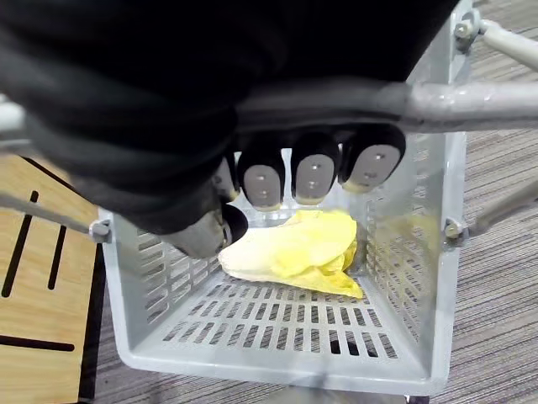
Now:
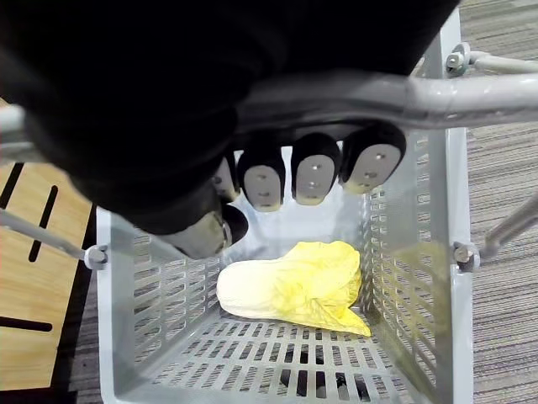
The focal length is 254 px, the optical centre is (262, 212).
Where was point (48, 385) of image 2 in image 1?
[76, 401]
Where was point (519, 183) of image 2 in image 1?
[472, 159]
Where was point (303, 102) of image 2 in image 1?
on the gripper
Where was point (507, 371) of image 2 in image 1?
[485, 325]
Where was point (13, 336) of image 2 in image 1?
[41, 357]
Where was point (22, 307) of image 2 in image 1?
[46, 331]
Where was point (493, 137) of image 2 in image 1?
hidden
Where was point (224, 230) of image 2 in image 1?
on the gripper
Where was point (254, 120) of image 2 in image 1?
on the gripper
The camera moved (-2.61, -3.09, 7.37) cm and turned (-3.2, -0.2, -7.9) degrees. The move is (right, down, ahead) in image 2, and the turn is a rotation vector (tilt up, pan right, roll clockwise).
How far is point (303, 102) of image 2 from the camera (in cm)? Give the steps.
In image 1: it moves with the camera, so can't triangulate
Depth ≈ 6.9 cm
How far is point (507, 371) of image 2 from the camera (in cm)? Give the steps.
In image 1: (485, 325)
Lens distortion: too large to triangulate
Depth ≈ 46.2 cm
